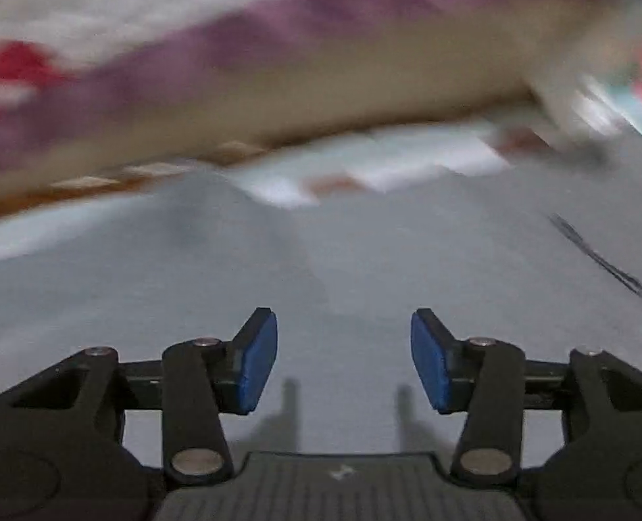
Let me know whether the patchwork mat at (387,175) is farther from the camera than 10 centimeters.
yes
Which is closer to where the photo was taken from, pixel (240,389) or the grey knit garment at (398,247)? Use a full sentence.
Weighing pixel (240,389) against the grey knit garment at (398,247) for camera distance, the nearer is pixel (240,389).
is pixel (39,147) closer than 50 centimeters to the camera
yes
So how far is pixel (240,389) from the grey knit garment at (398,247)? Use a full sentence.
As the crow flies, pixel (240,389) to the grey knit garment at (398,247) is 17.7 centimeters.
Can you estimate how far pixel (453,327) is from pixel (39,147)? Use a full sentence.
Taking depth into account, pixel (39,147) and pixel (453,327) are 26.3 centimeters apart.
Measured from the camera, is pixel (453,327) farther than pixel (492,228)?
no
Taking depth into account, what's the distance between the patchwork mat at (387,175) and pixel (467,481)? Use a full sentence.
A straight line from the patchwork mat at (387,175) to pixel (467,481) would be 27.2 centimeters long.
